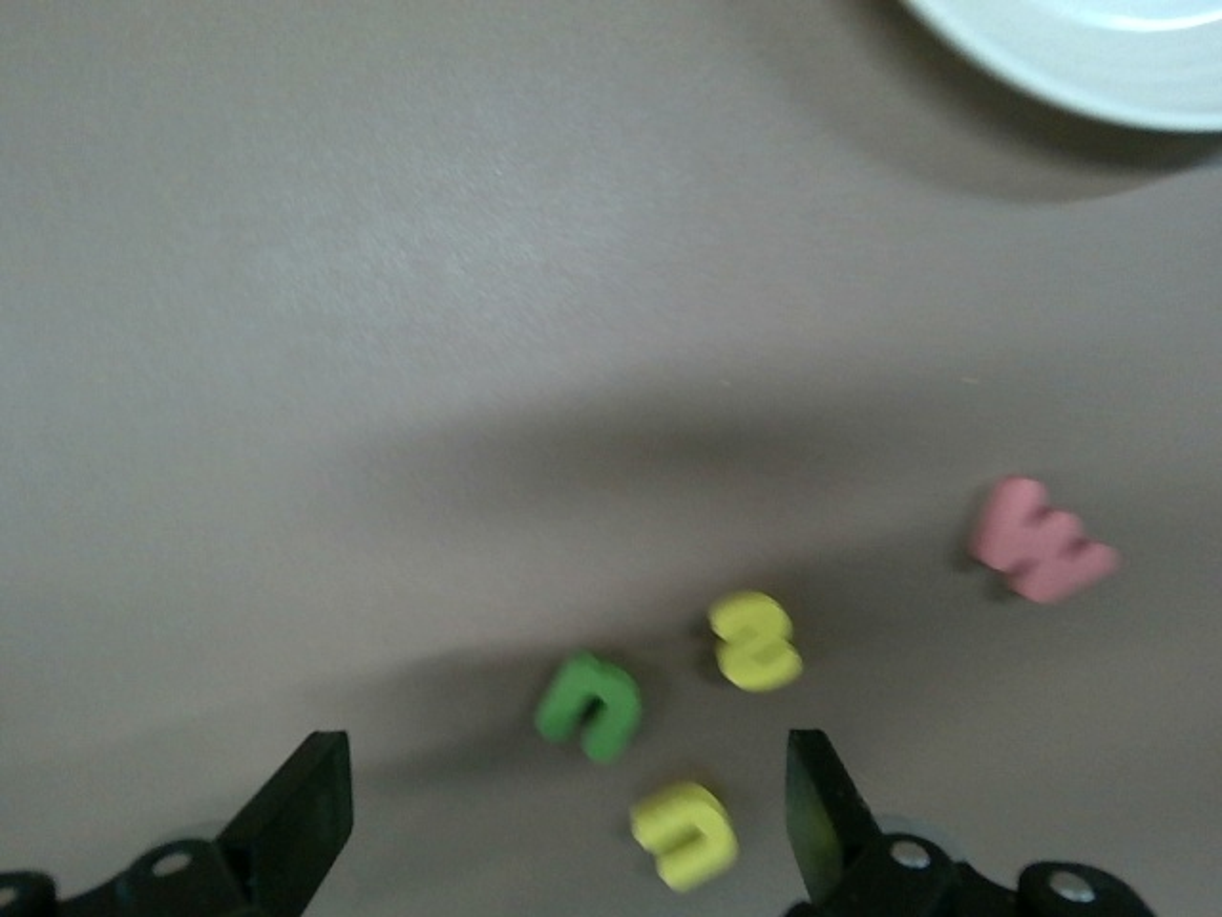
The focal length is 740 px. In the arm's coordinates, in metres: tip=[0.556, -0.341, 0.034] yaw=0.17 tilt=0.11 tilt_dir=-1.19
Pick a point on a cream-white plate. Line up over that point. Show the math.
Cream-white plate: pixel (1127, 62)
Where the gripper would land: (575, 678)
Offset right in the picture ≈ 0.130 m
Offset up in the picture ≈ 0.149 m
Picture right, in the arm's axes = (cos(yaw), sin(yaw)) = (cos(0.17), sin(0.17)) = (0.986, 0.169)
Picture up, in the arm's axes = (-sin(yaw), cos(yaw)) = (-0.169, 0.986)
Move = offset right × picture right + offset up × picture up = 0.130 × (0.986, 0.169) + 0.149 × (-0.169, 0.986) = (0.103, 0.169) m
Goal = tip + move = (0.556, -0.341) + (0.103, 0.169) = (0.659, -0.172) m
Distance to move = √(0.103² + 0.169²) = 0.198 m
Lined up already (within 0.02 m)? 0.198 ≥ 0.02, so no
